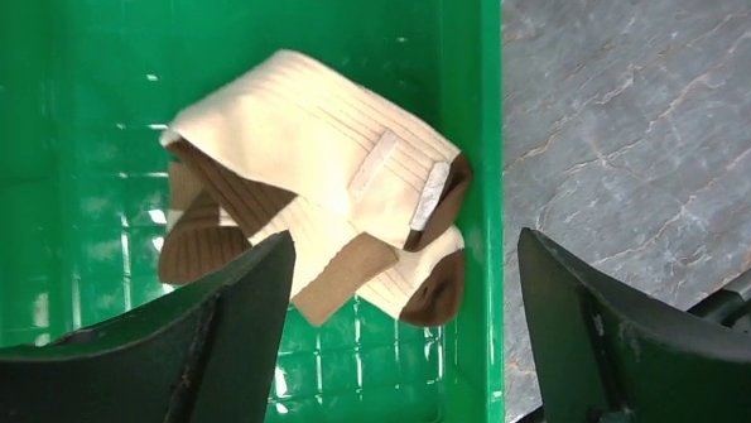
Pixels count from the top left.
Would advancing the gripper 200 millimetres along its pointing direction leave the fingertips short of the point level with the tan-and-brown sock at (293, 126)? No
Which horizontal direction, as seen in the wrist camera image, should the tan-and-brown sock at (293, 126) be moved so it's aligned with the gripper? Right
